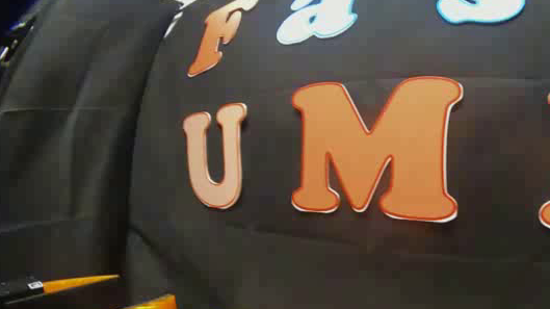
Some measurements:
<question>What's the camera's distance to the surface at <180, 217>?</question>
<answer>Approx. 109.0 cm</answer>
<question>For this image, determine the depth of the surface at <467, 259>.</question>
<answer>Approx. 50.1 cm</answer>
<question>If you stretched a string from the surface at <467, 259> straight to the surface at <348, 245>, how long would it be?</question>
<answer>Approx. 25.1 cm</answer>
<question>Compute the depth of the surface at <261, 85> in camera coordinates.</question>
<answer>Approx. 82.6 cm</answer>
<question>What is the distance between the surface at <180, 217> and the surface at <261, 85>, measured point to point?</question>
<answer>Approx. 56.0 cm</answer>
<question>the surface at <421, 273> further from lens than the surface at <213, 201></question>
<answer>No</answer>
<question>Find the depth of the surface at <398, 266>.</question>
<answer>Approx. 58.9 cm</answer>
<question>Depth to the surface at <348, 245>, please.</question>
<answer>Approx. 65.9 cm</answer>
